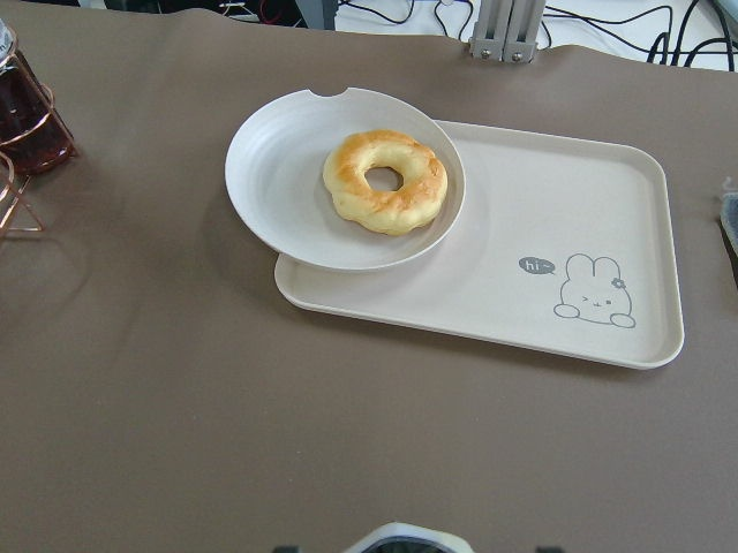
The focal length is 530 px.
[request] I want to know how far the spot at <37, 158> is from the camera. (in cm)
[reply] Depth: 47.0 cm.
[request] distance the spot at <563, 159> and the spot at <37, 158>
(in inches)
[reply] That's roughly 18.6 in.
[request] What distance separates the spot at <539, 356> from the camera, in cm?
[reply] About 38.8 cm from the camera.
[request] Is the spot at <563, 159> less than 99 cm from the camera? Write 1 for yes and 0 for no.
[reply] 1
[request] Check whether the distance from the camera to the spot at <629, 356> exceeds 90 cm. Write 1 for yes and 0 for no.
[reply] 0
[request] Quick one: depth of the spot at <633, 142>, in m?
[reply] About 0.504 m.
